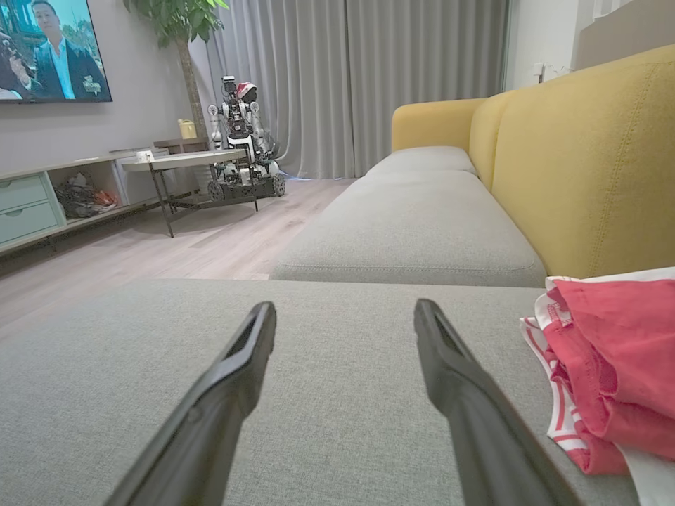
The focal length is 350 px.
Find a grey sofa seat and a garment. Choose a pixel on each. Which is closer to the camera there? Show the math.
Grey sofa seat: pixel (415, 227), depth ~ 76.8 cm
Garment: pixel (84, 74), depth ~ 232.0 cm
Depths: 76.8 < 232.0
Closer to the camera: grey sofa seat
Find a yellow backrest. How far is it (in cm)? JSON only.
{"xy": [640, 167], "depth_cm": 47.0}
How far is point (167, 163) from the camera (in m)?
2.081
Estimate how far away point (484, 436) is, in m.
0.067
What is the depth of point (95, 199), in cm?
236.3
